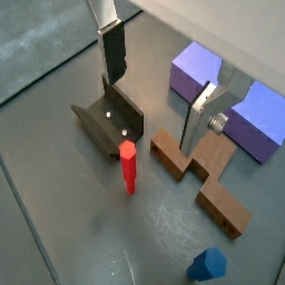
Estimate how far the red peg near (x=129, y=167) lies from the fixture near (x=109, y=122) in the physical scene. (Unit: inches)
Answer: 5.8 in
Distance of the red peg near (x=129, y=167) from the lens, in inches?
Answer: 9.2 in
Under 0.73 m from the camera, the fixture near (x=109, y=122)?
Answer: yes
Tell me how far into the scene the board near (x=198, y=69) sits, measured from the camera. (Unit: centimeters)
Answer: 36.3 cm
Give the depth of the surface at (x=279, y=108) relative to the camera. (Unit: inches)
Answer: 12.5 in
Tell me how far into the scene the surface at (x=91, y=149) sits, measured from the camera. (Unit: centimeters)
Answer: 34.3 cm
